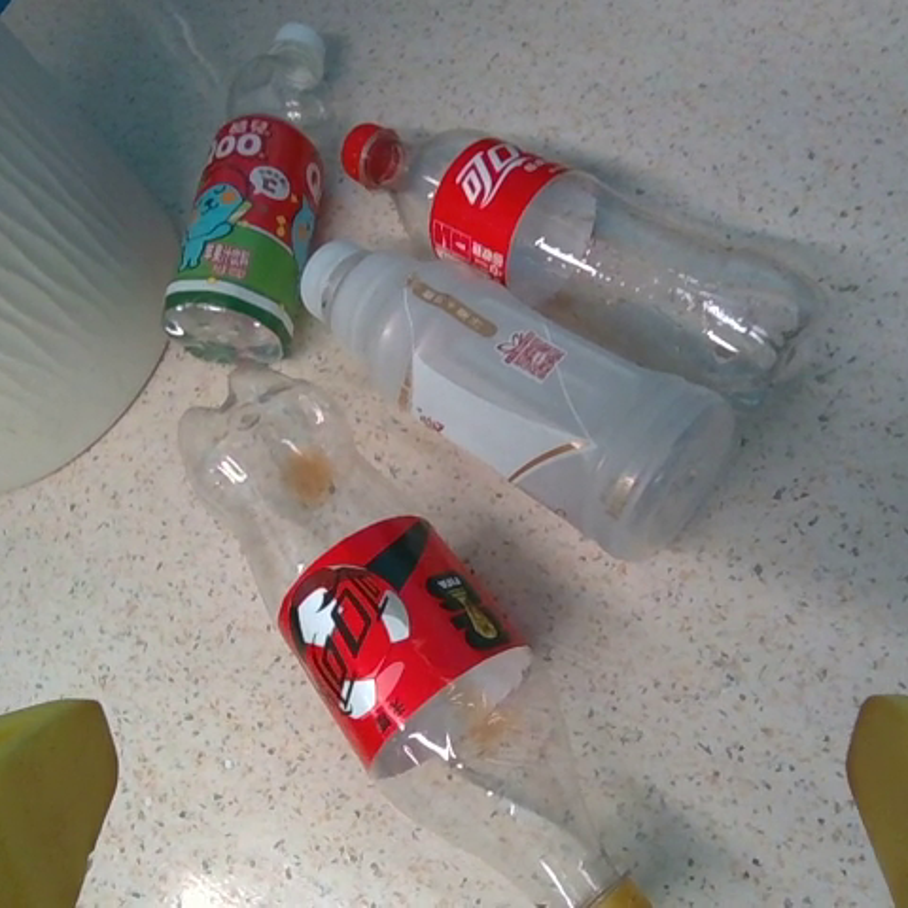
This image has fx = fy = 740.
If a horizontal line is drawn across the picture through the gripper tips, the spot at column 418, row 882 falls below it.
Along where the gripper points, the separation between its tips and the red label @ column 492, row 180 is 25.9 centimeters.
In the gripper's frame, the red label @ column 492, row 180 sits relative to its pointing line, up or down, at 4.1 centimeters up.
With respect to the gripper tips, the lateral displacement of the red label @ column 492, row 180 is 0.8 centimeters to the right.
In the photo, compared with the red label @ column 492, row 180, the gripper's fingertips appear lower.
